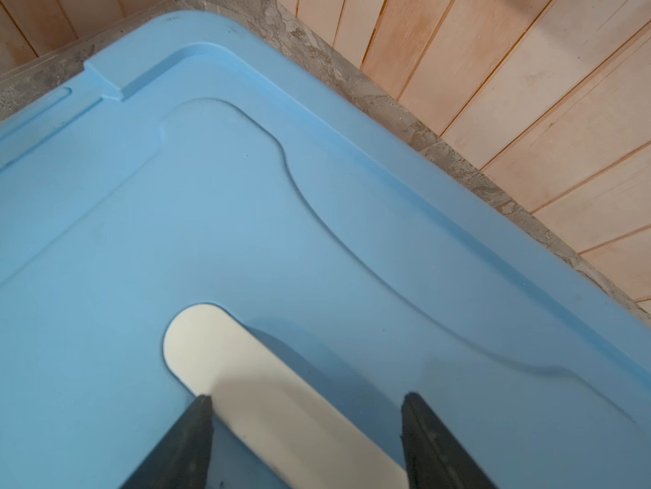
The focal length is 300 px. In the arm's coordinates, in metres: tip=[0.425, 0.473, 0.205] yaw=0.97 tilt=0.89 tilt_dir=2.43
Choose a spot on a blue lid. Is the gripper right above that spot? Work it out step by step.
Blue lid: at (364, 206)
Going straight down, the gripper lands at: (301, 409)
Error right in the image ≈ 0.027 m
Error up in the image ≈ 0.073 m
Image right, in the arm's axes = (cos(yaw), sin(yaw)) = (cos(0.97), sin(0.97)) = (0.565, 0.825)
Image up, in the arm's axes = (-sin(yaw), cos(yaw)) = (-0.825, 0.565)
Move = error right * image right + error up * image up = 0.027 * (0.565, 0.825) + 0.073 * (-0.825, 0.565) = (-0.045, 0.064) m
Goal = tip + move = (0.425, 0.473) + (-0.045, 0.064) = (0.380, 0.537) m
Distance to move = sqrt((-0.045)^2 + 0.064^2) = 0.078 m
Lined up (within 0.02 m)? 0.078 >= 0.02, so no
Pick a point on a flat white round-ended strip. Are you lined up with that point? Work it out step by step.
Flat white round-ended strip: at (223, 347)
Going straight down, the gripper lands at: (301, 409)
Error right in the image ≈ -0.027 m
Error up in the image ≈ 0.018 m
Image right, in the arm's axes = (cos(yaw), sin(yaw)) = (cos(0.97), sin(0.97)) = (0.565, 0.825)
Image up, in the arm's axes = (-sin(yaw), cos(yaw)) = (-0.825, 0.565)
Move = error right * image right + error up * image up = -0.027 * (0.565, 0.825) + 0.018 * (-0.825, 0.565) = (-0.030, -0.012) m
Goal = tip + move = (0.425, 0.473) + (-0.030, -0.012) = (0.395, 0.461) m
Distance to move = sqrt((-0.030)^2 + (-0.012)^2) = 0.032 m
Lined up (within 0.02 m)? 0.032 >= 0.02, so no
